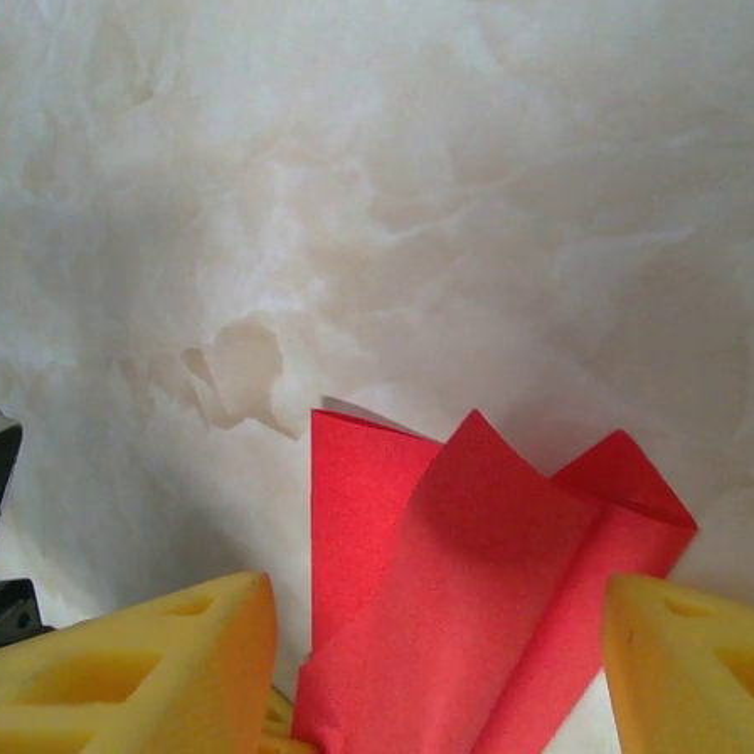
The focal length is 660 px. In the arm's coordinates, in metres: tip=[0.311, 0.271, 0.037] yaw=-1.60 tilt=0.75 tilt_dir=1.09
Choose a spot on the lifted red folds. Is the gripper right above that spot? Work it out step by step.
Lifted red folds: pixel (470, 586)
Spot straight below the gripper: (516, 559)
Offset right in the picture ≈ -0.009 m
Offset up in the picture ≈ -0.007 m
Picture right, in the arm's axes = (cos(yaw), sin(yaw)) = (cos(-1.60), sin(-1.60)) = (-0.029, -1.000)
Picture up, in the arm's axes = (-sin(yaw), cos(yaw)) = (1.000, -0.029)
Move = offset right * picture right + offset up * picture up = -0.009 * (-0.029, -1.000) + (-0.007) * (1.000, -0.029) = (-0.007, 0.009) m
Goal = tip + move = (0.311, 0.271) + (-0.007, 0.009) = (0.304, 0.280) m
Distance to move = sqrt((-0.007)^2 + 0.009^2) = 0.011 m
Lined up (within 0.02 m)? 0.011 < 0.02, so yes
